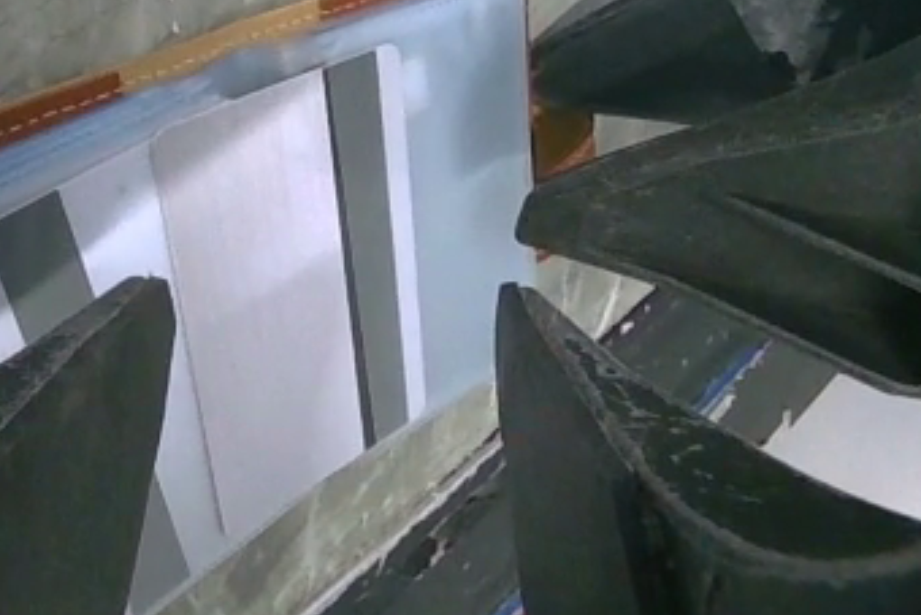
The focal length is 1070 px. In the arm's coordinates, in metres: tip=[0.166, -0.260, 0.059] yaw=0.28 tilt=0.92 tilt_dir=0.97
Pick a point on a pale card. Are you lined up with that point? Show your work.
Pale card: at (283, 304)
Going straight down, the gripper lands at: (200, 226)
Offset right in the picture ≈ 0.017 m
Offset up in the picture ≈ -0.020 m
Picture right, in the arm's axes = (cos(yaw), sin(yaw)) = (cos(0.28), sin(0.28)) = (0.961, 0.276)
Picture up, in the arm's axes = (-sin(yaw), cos(yaw)) = (-0.276, 0.961)
Move = offset right × picture right + offset up × picture up = 0.017 × (0.961, 0.276) + (-0.020) × (-0.276, 0.961) = (0.022, -0.015) m
New position = tip + move = (0.166, -0.260) + (0.022, -0.015) = (0.188, -0.275) m
Length of the move = √(0.022² + (-0.015)²) = 0.027 m
Lined up (within 0.02 m)? 0.027 ≥ 0.02, so no
